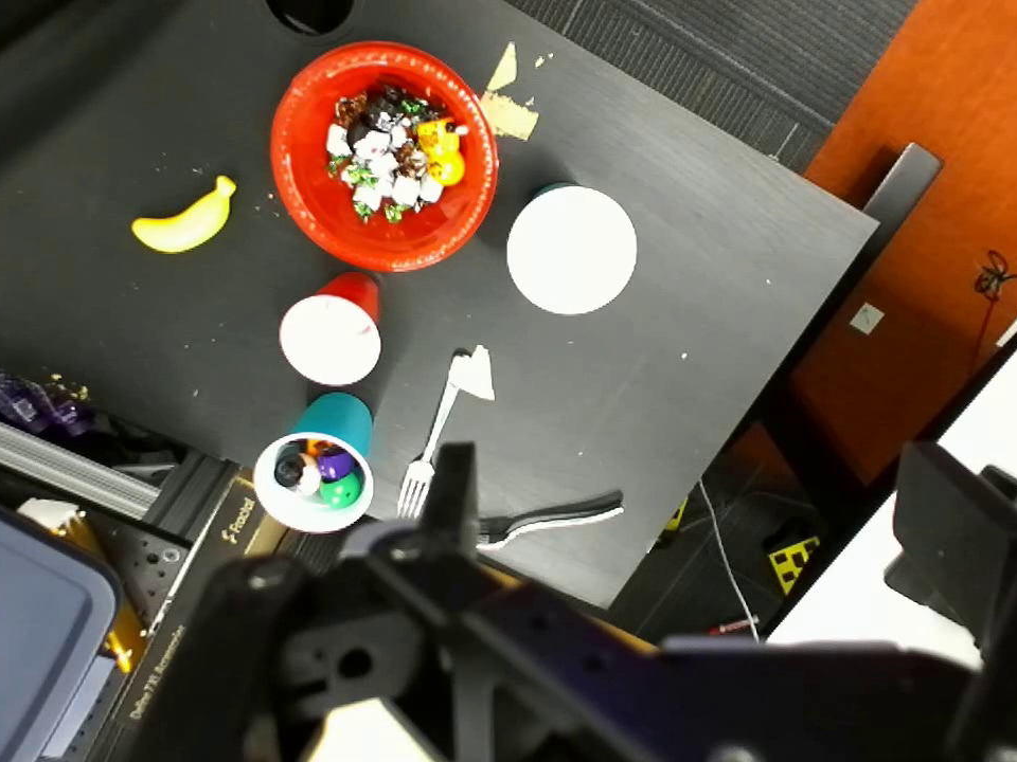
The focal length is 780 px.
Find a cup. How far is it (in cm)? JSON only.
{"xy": [326, 334], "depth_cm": 63.9}
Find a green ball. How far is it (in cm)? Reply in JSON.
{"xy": [341, 490], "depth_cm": 68.7}
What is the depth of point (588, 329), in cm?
74.2
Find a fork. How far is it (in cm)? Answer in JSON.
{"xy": [411, 472], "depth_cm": 79.3}
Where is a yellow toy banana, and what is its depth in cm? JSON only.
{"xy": [172, 234], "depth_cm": 65.5}
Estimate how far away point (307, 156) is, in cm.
63.2
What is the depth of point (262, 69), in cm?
63.0
